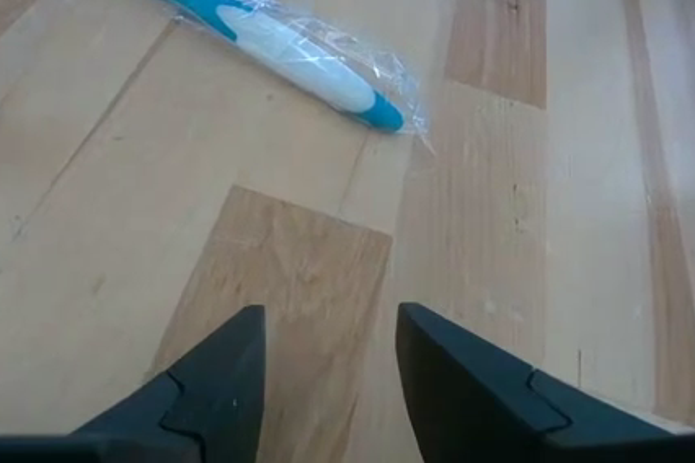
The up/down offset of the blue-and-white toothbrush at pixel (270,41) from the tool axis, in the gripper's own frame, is 5.4 cm up.
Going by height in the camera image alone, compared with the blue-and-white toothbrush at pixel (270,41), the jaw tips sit lower.
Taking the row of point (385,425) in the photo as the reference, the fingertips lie above it.
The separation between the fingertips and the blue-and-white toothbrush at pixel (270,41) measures 10.2 cm.
